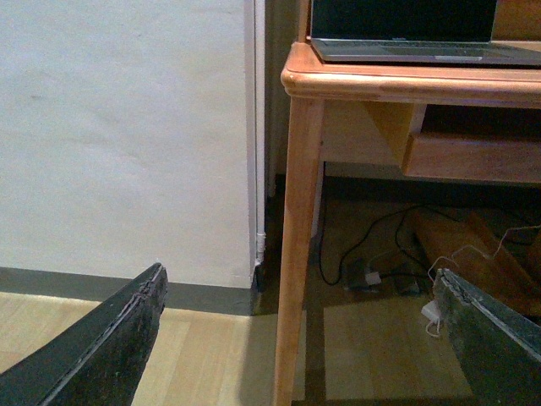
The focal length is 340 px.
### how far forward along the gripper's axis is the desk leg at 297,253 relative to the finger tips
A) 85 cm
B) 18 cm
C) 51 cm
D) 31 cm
D)

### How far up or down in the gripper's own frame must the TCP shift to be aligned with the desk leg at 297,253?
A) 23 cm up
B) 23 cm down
B)

